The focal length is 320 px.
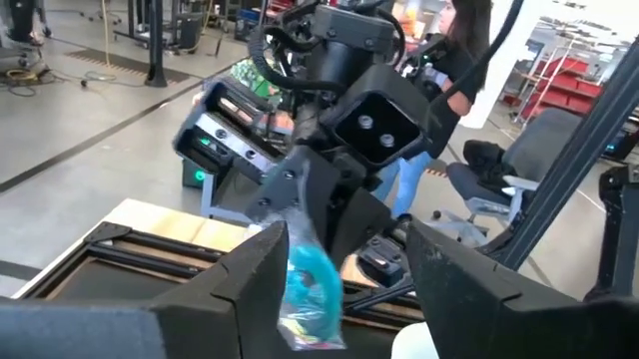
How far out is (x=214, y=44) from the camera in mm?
5832

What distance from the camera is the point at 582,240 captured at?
10.012 ft

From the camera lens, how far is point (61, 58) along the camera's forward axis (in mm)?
3865

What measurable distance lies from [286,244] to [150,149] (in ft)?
9.525

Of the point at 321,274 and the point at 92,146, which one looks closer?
the point at 321,274

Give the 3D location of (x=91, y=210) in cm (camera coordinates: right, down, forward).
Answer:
(-135.6, 17.0, 188.5)

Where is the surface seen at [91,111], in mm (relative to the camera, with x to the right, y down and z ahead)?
(-2113, -651, 2936)

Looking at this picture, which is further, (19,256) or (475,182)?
(475,182)

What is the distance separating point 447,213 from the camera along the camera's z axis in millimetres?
2682

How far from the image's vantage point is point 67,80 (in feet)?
11.074

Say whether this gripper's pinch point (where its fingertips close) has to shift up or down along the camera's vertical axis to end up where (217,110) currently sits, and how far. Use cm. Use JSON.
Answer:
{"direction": "up", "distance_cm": 6.1}

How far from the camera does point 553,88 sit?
535.3 centimetres

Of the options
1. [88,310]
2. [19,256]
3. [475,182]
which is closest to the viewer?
[88,310]

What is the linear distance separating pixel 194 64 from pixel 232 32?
1673 mm

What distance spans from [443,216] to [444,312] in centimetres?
272.3

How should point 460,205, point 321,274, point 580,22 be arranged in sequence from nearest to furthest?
1. point 321,274
2. point 460,205
3. point 580,22

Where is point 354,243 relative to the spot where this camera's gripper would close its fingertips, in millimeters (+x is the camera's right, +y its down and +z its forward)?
(8, 14, 65)

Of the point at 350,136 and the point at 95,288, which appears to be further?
the point at 95,288

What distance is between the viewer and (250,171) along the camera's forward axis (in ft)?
0.668

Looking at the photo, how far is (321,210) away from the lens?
171 mm

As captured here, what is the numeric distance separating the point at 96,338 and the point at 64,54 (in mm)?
5318

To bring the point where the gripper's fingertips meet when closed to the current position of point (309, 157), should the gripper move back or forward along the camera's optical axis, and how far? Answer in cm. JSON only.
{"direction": "forward", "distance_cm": 6.6}

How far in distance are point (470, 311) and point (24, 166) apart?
111.05 inches

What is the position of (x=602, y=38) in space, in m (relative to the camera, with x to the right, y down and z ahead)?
(4.305, -2.204, 4.903)

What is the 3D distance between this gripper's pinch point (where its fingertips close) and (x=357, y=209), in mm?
76

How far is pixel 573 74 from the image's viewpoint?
5203 millimetres

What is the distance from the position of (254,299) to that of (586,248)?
3.824 metres
